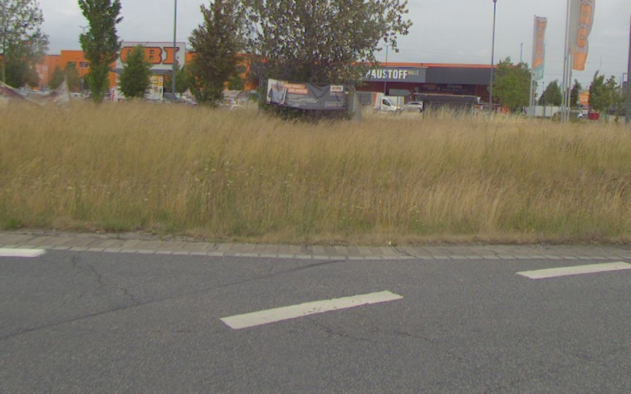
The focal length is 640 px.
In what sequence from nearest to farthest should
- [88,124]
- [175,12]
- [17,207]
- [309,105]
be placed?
[17,207], [88,124], [309,105], [175,12]

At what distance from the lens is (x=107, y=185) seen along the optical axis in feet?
35.4

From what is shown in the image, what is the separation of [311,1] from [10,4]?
539 inches

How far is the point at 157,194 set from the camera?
9.72 metres

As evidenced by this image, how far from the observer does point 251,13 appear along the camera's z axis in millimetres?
24295

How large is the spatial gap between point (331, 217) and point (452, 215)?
1.56 metres

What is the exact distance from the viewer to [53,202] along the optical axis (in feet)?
27.9

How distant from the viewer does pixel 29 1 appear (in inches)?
1114

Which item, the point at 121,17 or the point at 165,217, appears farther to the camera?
the point at 121,17

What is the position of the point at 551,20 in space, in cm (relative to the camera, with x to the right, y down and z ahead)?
(2091, -1503, 5483)

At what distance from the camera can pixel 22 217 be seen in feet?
24.6

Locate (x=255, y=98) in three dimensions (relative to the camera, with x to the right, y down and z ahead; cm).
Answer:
(-221, -349, 2326)

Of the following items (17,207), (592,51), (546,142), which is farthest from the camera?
(592,51)

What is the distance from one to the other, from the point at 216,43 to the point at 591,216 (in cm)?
2237

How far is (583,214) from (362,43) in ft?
51.7

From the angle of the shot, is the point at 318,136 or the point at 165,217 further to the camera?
the point at 318,136

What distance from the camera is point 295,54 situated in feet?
85.7

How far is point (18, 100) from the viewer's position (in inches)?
828

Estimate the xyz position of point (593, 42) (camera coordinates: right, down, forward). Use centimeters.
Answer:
(1393, -743, 3118)

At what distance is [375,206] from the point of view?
28.9 ft

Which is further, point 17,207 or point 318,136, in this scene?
point 318,136

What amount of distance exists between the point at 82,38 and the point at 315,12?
31.8 ft

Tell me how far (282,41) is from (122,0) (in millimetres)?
6843
